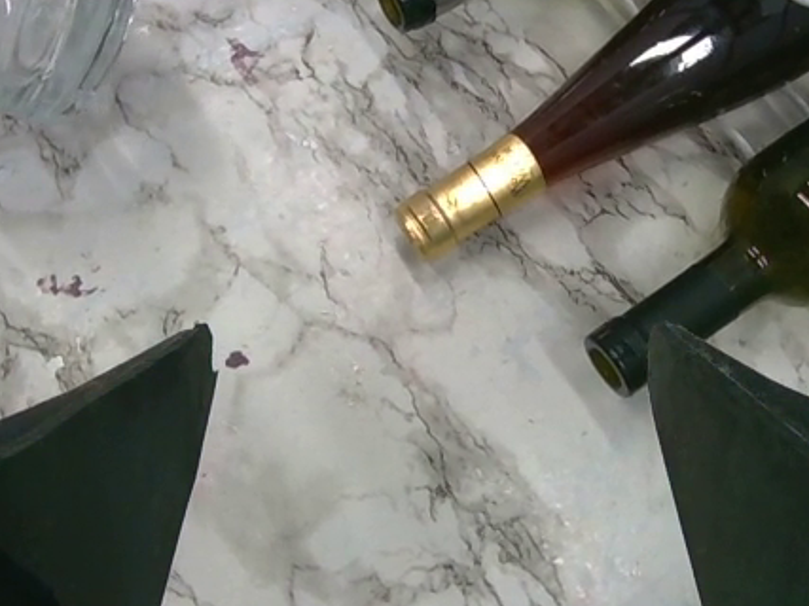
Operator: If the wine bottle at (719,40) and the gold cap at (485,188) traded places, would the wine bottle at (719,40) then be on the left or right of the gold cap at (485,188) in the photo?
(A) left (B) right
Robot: (A)
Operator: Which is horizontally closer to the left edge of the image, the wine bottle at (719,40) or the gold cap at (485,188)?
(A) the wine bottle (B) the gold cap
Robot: (B)
